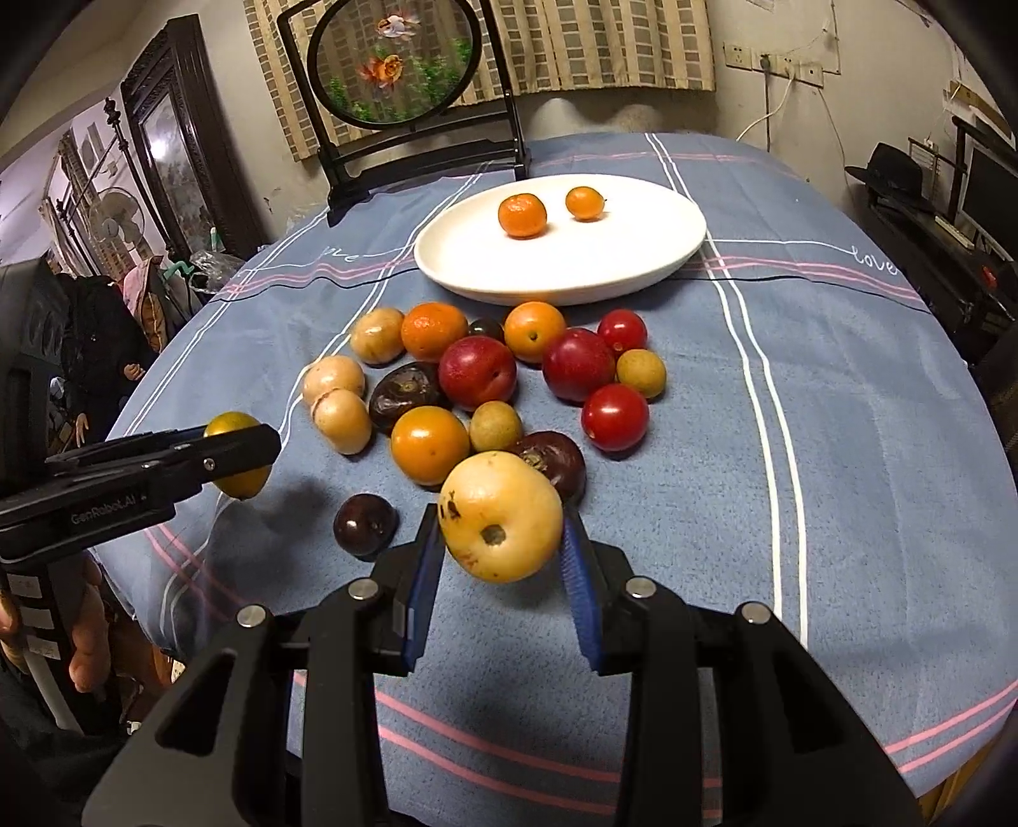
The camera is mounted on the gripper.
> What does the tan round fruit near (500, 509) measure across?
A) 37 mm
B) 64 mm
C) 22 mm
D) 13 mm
A) 37 mm
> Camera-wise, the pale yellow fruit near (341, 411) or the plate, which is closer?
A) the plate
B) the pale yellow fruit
B) the pale yellow fruit
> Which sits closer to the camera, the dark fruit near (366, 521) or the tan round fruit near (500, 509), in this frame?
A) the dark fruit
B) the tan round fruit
B) the tan round fruit
